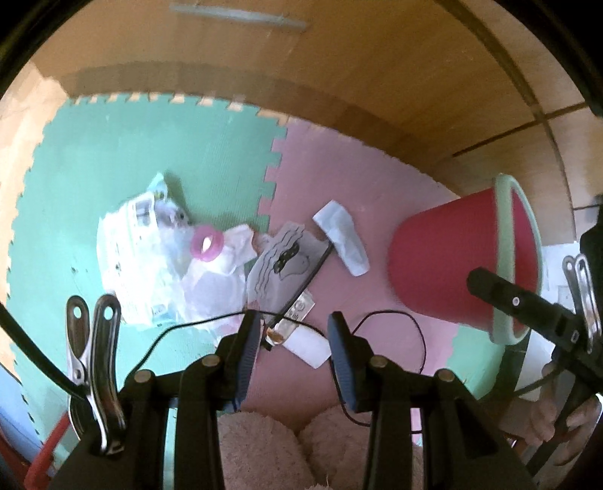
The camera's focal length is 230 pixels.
How far off is the grey printed wrapper @ (x=286, y=259) from whoever took this picture in centimeters? Return JSON.
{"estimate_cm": 31.1}
What's the range from the camera to the small white wrapper @ (x=307, y=345) in centimeters? Return JSON.
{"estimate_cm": 35.2}
what length is the white folded packet @ (x=341, y=237)
Measure in centimeters. Return JSON.
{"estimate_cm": 12.8}
Give me the direct distance from the white folded packet @ (x=341, y=237) to the white plastic bag @ (x=127, y=245). Measure in centimeters. Return JSON.
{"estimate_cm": 30.6}
Length of the straight line joining the small white wrapper @ (x=307, y=345) and the grey printed wrapper @ (x=286, y=259) in centimeters? Return JSON.
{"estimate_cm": 14.7}
